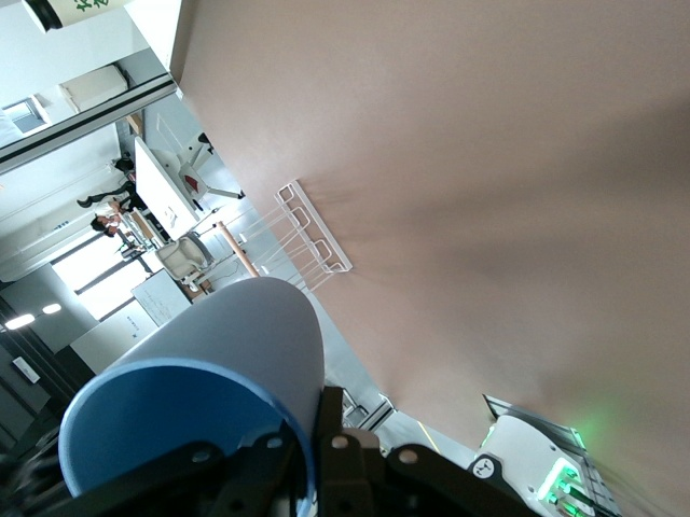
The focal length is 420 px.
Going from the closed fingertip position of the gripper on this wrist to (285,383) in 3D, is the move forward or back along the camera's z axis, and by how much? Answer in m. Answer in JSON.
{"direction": "back", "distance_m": 0.038}

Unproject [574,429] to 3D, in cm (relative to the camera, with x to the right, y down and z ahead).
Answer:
(36.7, 27.4, 67.0)

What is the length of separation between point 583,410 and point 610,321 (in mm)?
216

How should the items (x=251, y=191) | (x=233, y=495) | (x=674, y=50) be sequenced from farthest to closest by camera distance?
(x=251, y=191)
(x=674, y=50)
(x=233, y=495)

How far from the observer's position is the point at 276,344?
140 mm

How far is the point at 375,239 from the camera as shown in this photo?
31.29 inches

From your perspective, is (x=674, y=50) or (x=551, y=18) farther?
(x=551, y=18)

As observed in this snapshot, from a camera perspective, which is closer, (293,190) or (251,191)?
(293,190)

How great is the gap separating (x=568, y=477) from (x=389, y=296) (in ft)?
1.507

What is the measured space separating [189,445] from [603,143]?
397mm

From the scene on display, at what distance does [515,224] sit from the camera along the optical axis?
49.9 cm

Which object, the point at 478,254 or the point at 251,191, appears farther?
the point at 251,191

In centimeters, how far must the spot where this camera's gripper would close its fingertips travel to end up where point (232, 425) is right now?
5.1

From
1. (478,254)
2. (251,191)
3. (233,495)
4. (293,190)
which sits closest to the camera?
(233,495)

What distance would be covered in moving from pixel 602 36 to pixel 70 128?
121.6 centimetres

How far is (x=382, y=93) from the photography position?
538mm

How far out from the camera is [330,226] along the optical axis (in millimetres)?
920

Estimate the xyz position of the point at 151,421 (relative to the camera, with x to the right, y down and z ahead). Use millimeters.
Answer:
(-76, 62, 160)

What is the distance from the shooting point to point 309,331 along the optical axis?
17.0 cm

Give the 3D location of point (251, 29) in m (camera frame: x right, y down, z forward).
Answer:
(-0.158, -0.380, 0.681)

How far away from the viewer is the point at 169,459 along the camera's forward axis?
4.29 inches

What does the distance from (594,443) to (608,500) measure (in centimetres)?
16.2

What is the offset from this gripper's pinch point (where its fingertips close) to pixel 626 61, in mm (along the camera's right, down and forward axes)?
(222, -210, 149)

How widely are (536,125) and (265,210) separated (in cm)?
90.2

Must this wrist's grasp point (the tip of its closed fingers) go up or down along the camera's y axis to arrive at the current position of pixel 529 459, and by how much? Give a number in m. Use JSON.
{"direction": "down", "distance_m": 0.285}

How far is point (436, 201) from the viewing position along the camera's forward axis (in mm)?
589

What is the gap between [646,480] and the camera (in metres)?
0.609
